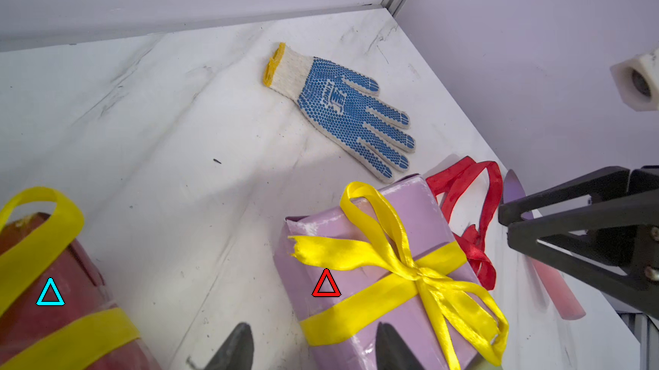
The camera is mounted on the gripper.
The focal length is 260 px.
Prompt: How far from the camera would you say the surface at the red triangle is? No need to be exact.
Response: 16 centimeters

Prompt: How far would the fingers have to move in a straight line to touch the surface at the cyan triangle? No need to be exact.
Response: 12 centimeters

